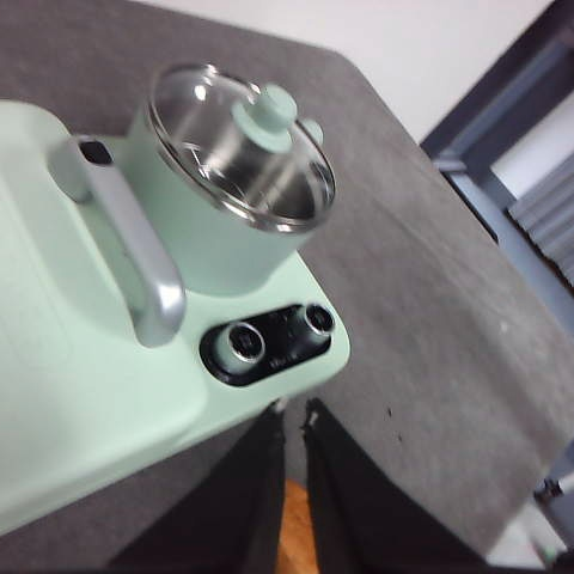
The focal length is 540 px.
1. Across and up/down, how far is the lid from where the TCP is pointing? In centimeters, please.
Needs 5 cm left and 4 cm up to point at the lid.
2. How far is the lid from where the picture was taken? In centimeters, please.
Roughly 38 cm.
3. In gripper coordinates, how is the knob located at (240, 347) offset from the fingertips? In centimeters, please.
Using the gripper's own axes, the move from the fingertips to the knob located at (240, 347) is 4 cm left, 10 cm down and 23 cm forward.
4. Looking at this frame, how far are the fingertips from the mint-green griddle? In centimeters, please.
19 cm.
